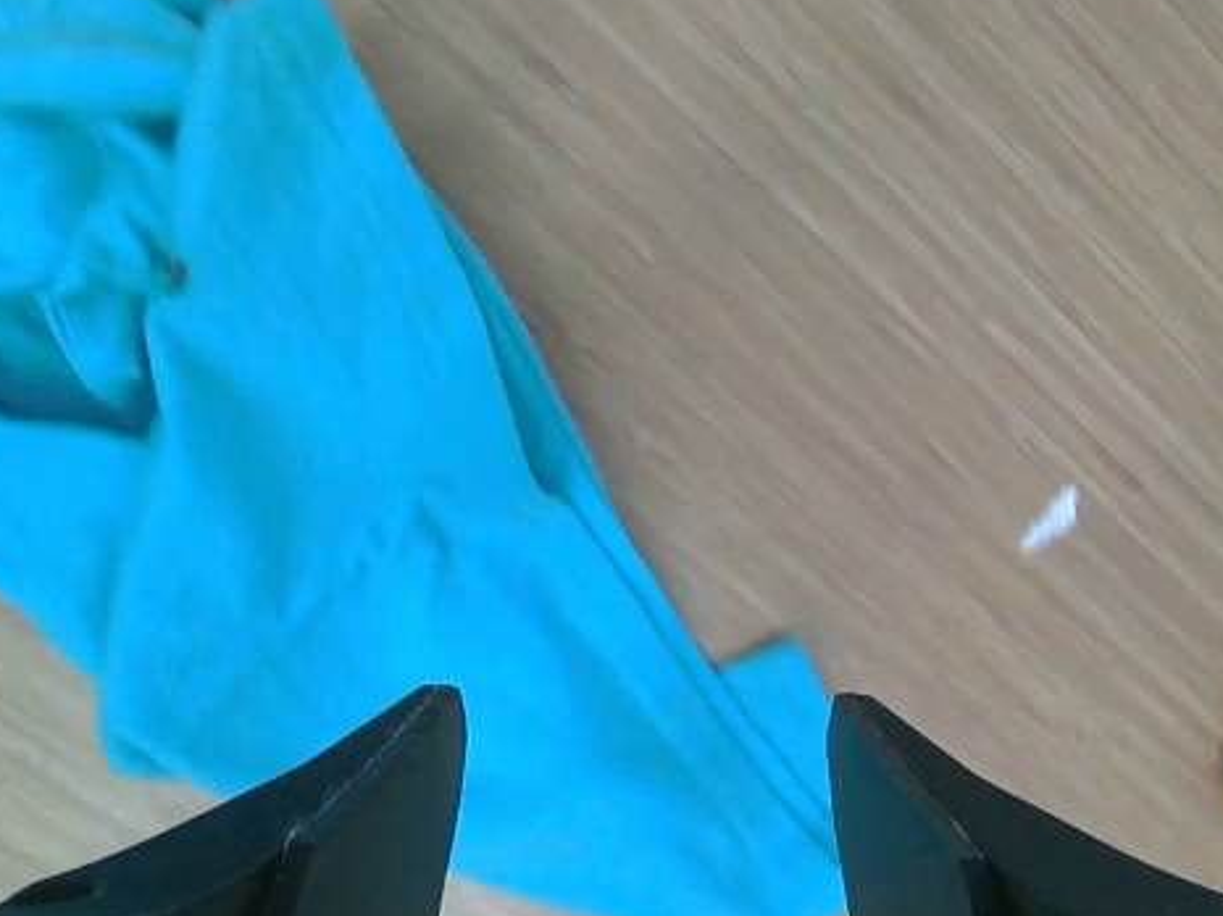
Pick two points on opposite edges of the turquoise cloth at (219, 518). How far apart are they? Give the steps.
Real size ≈ 15.8 cm
Opposite edges: (54, 640), (508, 307)
Size in pixels = √((508 - 54)² + (640 - 307)²) = 563 px
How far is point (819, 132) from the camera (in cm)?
33.5
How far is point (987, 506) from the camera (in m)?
0.36
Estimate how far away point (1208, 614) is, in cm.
38.7
